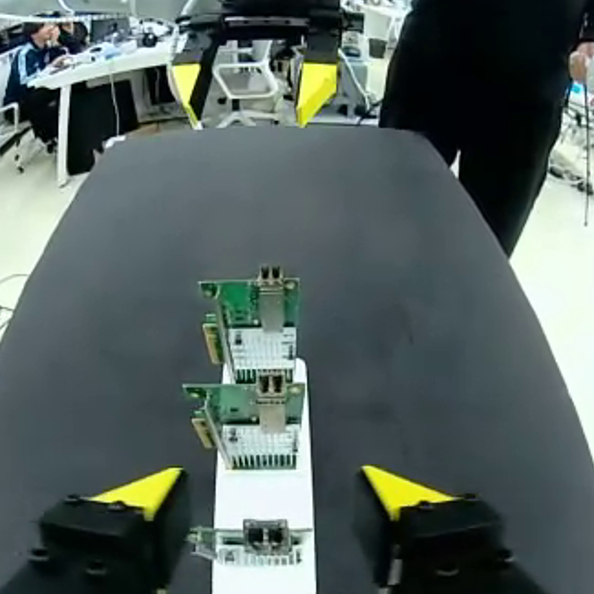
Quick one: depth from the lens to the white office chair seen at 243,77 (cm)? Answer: 207.9
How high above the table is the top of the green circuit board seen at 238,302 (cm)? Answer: 15.3
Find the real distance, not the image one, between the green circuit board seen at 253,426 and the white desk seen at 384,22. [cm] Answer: 528.8
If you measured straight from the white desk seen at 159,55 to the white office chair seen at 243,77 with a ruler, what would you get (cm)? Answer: 67.7
